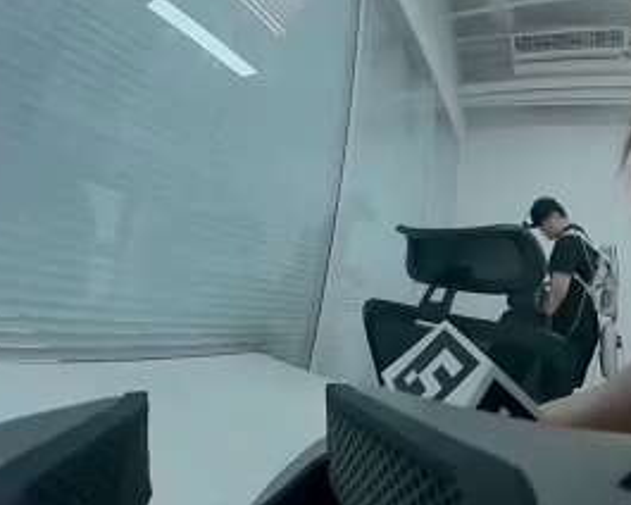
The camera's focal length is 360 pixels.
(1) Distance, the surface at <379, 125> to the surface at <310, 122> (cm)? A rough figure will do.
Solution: 54cm.
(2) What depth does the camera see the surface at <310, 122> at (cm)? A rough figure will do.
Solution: 98cm.
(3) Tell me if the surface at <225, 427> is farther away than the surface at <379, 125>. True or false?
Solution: False.
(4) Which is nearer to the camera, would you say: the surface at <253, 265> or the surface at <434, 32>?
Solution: The surface at <253, 265>.
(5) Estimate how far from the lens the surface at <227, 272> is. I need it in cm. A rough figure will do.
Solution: 76cm.
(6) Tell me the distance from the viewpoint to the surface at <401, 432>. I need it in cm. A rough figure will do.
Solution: 8cm.
